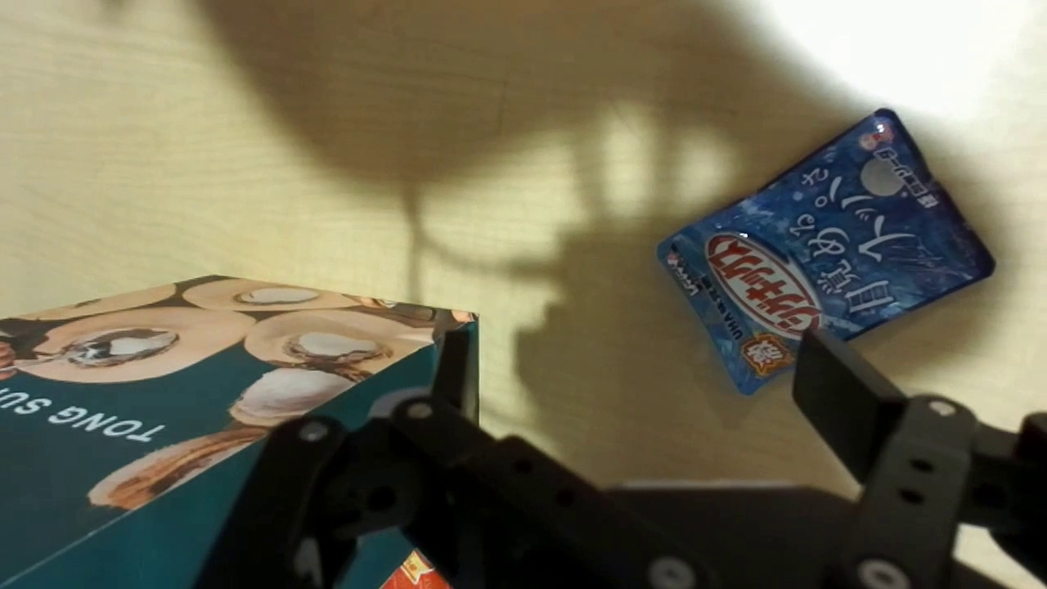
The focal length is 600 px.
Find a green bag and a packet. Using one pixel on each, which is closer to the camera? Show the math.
Green bag: pixel (189, 442), depth ≈ 19.8 cm
Packet: pixel (826, 246), depth ≈ 27.6 cm
Compare the depths: 19.8 < 27.6
Closer to the camera: green bag
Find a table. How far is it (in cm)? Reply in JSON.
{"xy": [270, 221], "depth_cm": 40.1}
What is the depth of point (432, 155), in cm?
34.6
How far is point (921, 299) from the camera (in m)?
0.269
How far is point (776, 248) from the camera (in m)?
0.286
